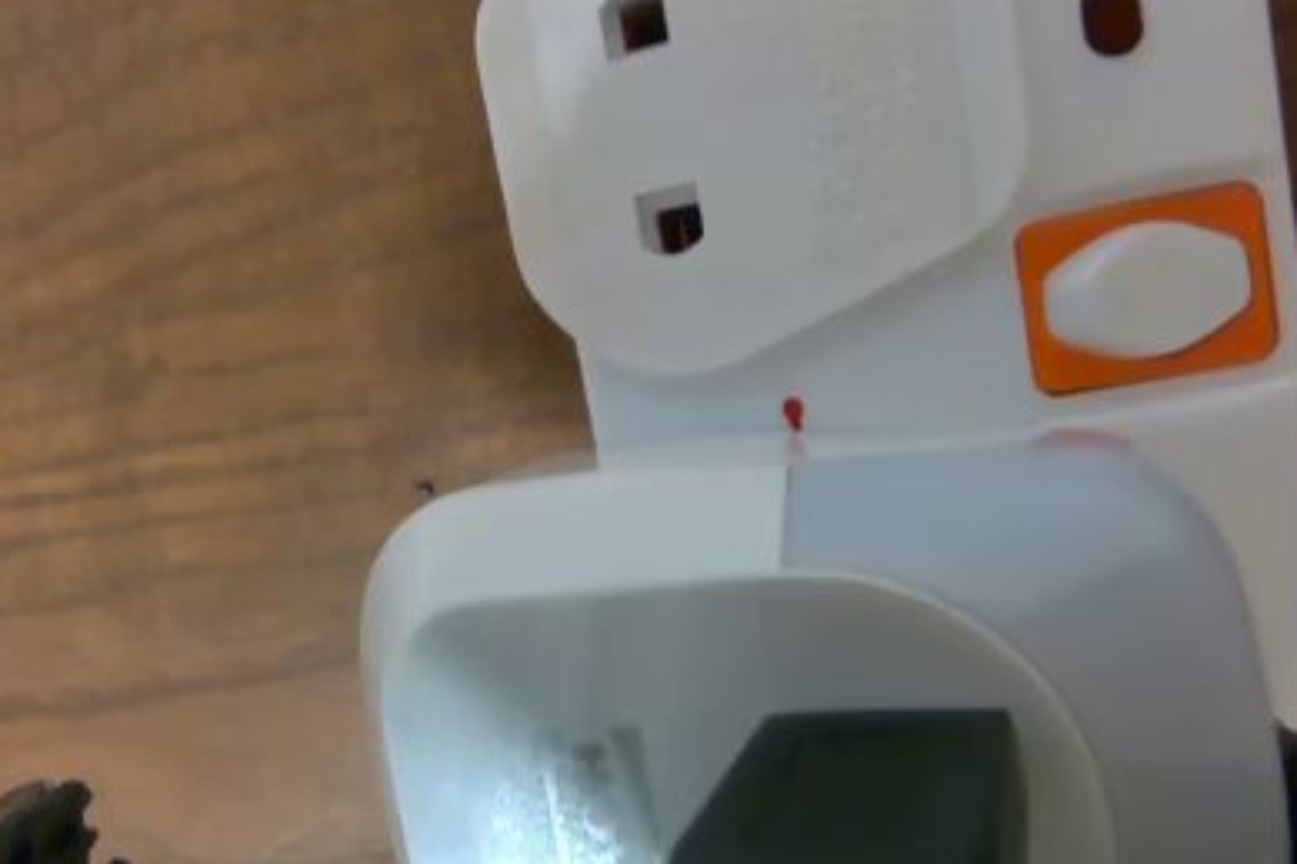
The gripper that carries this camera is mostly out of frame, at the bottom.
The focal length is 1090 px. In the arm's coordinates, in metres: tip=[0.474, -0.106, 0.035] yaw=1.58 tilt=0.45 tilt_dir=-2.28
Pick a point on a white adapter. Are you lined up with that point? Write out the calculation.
White adapter: pixel (881, 88)
Where the gripper would land: (584, 846)
Offset right in the picture ≈ 0.021 m
Offset up in the picture ≈ 0.066 m
Picture right, in the arm's axes = (cos(yaw), sin(yaw)) = (cos(1.58), sin(1.58)) = (-0.009, 1.000)
Picture up, in the arm's axes = (-sin(yaw), cos(yaw)) = (-1.000, -0.009)
Move = offset right * picture right + offset up * picture up = 0.021 * (-0.009, 1.000) + 0.066 * (-1.000, -0.009) = (-0.066, 0.020) m
Goal = tip + move = (0.474, -0.106) + (-0.066, 0.020) = (0.408, -0.086) m
Length of the move = sqrt((-0.066)^2 + 0.020^2) = 0.069 m
Lined up (within 0.02 m)? 0.069 >= 0.02, so no
